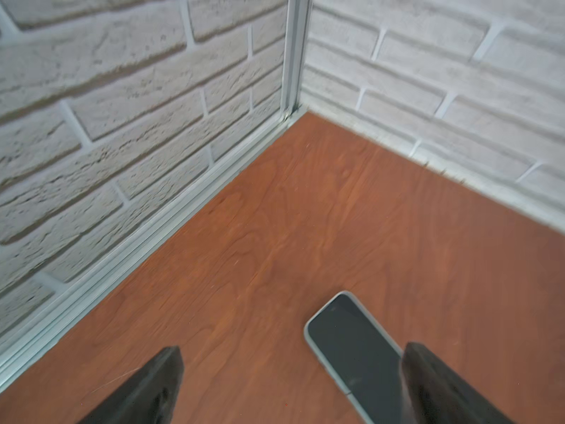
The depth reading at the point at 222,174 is 41.1 cm.
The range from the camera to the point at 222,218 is 34.6 cm.
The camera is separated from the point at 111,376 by 23.6 cm.
